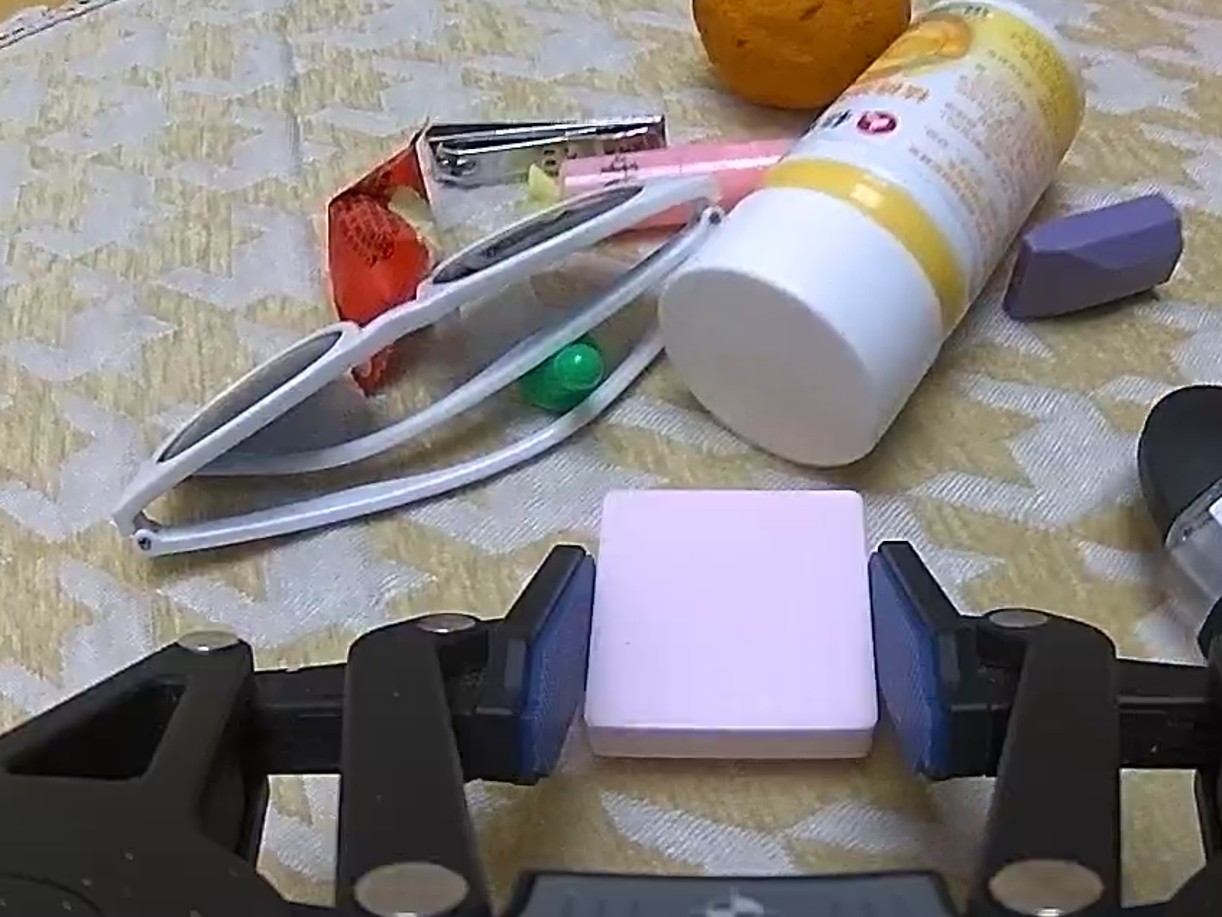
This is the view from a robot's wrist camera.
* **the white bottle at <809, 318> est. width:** 4.1 cm
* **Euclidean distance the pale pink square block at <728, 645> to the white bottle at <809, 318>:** 5.2 cm
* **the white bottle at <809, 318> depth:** 16.8 cm
